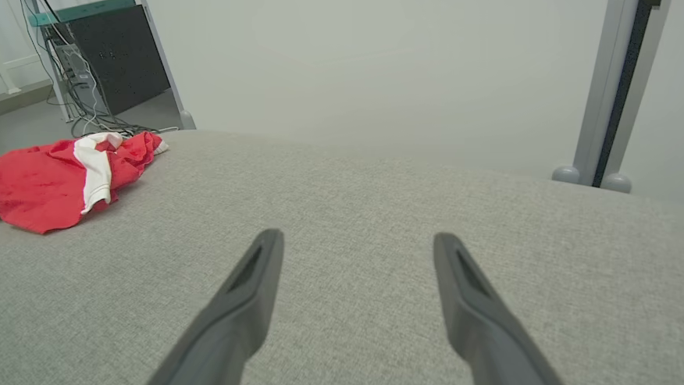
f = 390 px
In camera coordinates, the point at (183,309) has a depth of 24.5 cm.
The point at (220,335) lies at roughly 7.3 cm from the camera.
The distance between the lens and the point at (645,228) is 26.3 cm.
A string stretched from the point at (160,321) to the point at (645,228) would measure 34.3 cm.
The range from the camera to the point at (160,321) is 23.9 cm.
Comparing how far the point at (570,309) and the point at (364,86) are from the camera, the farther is the point at (364,86).
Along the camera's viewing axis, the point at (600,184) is 56.6 cm out.
